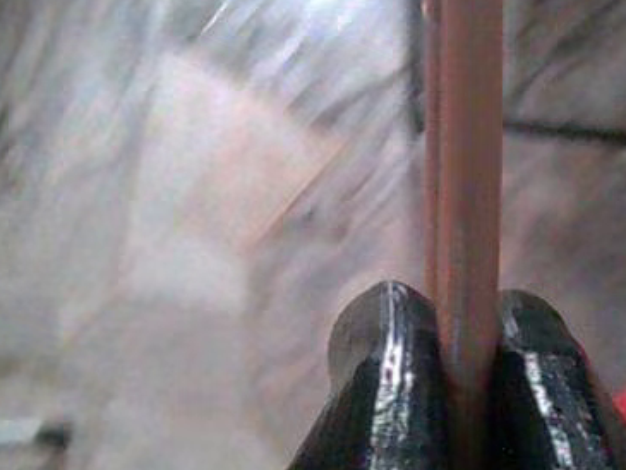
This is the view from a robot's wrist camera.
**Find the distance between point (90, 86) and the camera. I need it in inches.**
40.2 in.

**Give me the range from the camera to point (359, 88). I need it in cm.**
94.6 cm.

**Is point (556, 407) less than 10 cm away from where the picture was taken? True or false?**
True.

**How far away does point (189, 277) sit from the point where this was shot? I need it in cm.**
86.0 cm.

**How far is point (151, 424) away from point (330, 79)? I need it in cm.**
49.9 cm.

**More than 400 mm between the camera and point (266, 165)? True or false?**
True.

